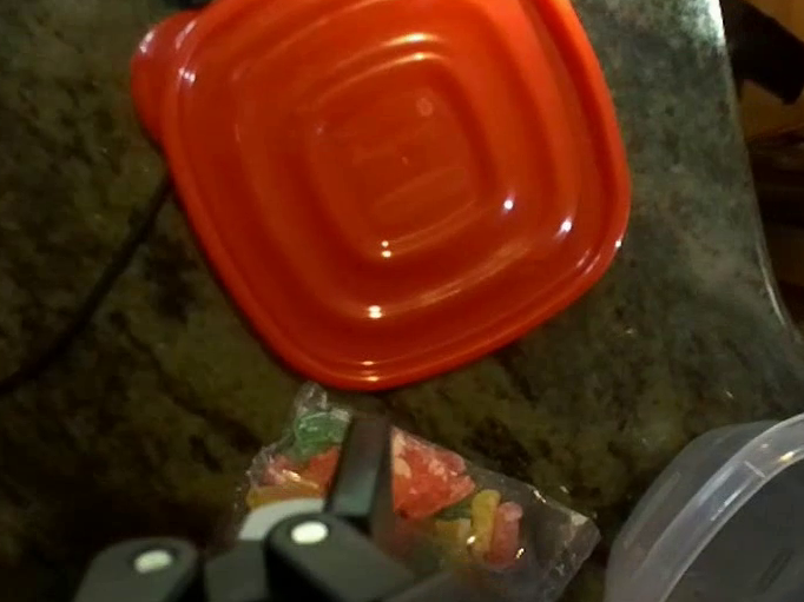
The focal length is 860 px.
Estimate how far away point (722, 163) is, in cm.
34.3
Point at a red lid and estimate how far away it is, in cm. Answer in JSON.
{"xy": [375, 108], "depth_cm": 31.3}
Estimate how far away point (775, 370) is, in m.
0.370
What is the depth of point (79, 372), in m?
0.328
